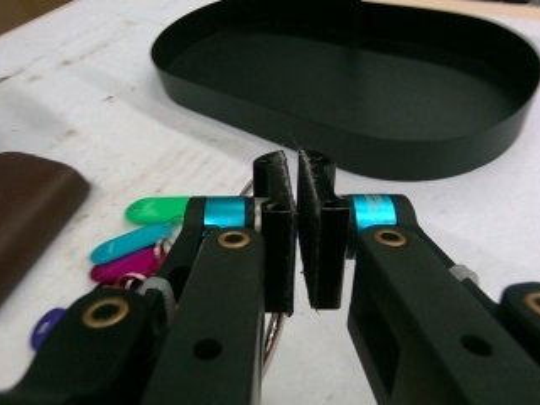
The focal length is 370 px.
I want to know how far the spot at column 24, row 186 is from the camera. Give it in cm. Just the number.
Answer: 21.5
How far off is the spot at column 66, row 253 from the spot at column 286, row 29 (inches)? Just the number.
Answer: 11.1
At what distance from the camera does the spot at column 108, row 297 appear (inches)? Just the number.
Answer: 2.4
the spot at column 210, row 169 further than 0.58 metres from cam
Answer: nope
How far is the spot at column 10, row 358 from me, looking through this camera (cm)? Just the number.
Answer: 17.1
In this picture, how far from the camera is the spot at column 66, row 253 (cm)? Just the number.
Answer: 21.0
